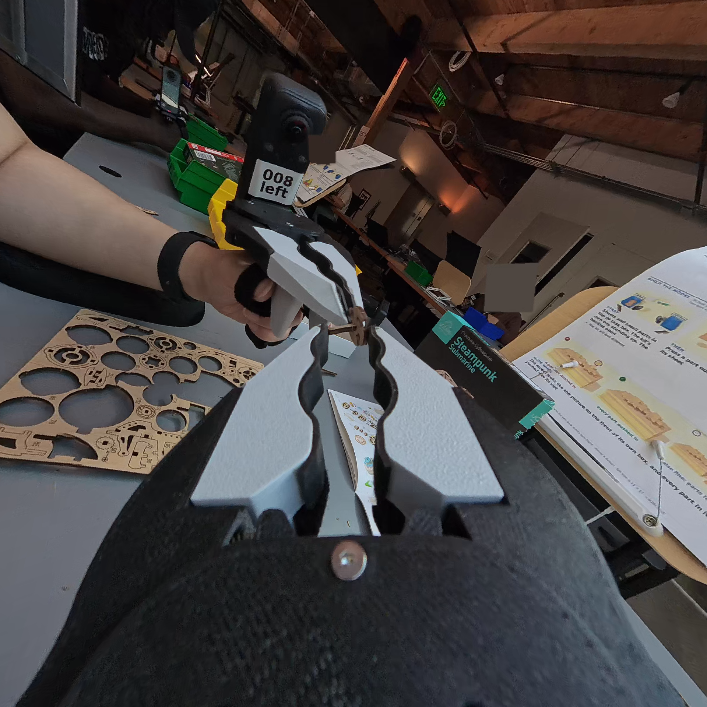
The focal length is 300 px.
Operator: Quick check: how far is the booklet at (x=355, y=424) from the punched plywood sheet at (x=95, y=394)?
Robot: 0.255 m.
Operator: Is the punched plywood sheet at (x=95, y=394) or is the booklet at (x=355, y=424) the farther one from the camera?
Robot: The booklet.
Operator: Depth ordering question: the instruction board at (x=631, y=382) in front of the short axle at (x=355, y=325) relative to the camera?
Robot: No.
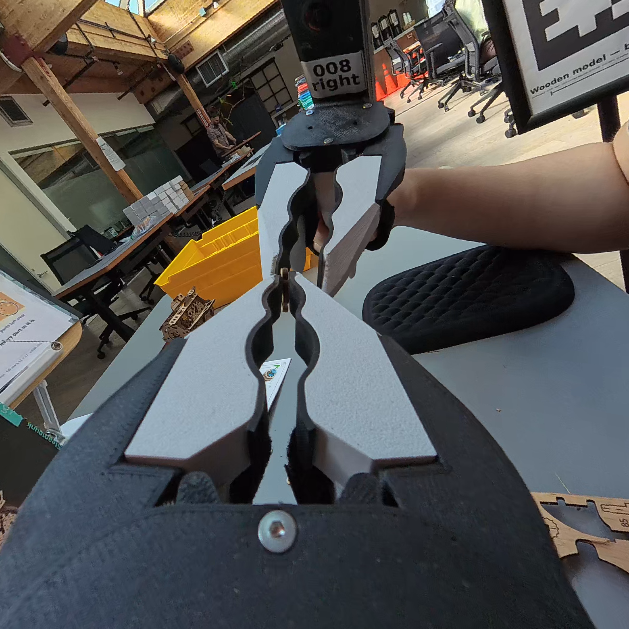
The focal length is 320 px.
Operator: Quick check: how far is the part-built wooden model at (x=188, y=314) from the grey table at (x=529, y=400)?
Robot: 0.421 m.
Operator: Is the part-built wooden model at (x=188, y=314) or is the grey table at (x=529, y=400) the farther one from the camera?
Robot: The part-built wooden model.
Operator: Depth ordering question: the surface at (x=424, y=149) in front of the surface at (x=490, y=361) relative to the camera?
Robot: No.
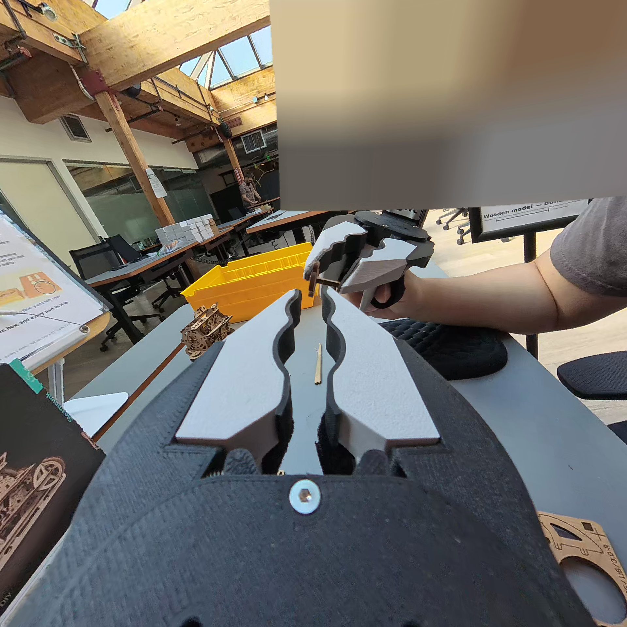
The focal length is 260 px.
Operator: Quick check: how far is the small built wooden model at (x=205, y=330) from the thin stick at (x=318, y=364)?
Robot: 0.220 m.
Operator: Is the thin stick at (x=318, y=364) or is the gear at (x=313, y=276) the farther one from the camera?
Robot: The thin stick.
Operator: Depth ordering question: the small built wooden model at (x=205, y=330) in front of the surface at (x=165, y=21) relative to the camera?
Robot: Yes.
